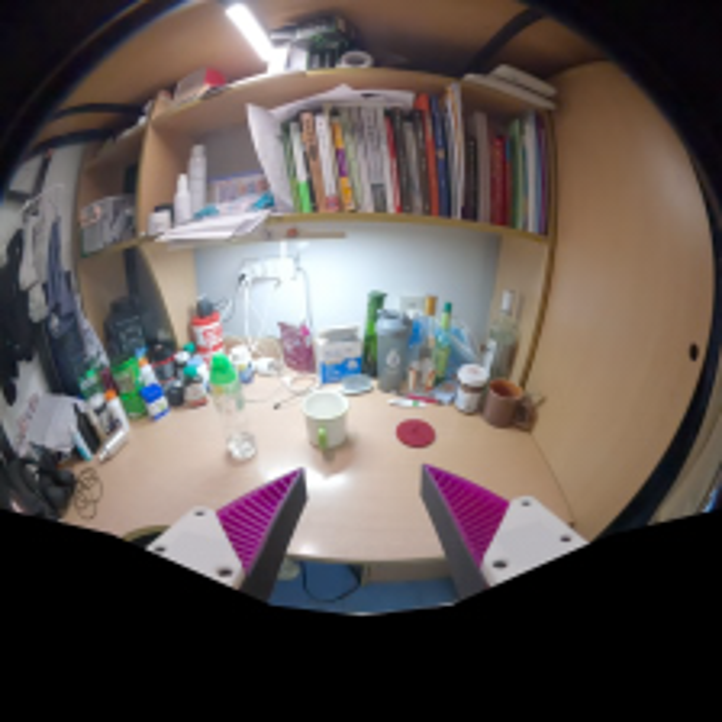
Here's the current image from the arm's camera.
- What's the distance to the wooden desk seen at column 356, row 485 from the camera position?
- approx. 50.1 centimetres
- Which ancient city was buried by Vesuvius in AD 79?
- Pompeii was buried by the eruption of Vesuvius in AD 79.
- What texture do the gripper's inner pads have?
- They are covered in ridges.
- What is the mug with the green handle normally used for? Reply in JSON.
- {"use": "drinking beverages"}
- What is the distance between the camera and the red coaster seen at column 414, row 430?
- approx. 64.1 centimetres
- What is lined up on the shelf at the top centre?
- A row of books is lined up there.
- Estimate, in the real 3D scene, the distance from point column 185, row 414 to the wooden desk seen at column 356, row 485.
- approx. 49.5 centimetres
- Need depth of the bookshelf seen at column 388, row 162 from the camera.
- approx. 47.3 centimetres
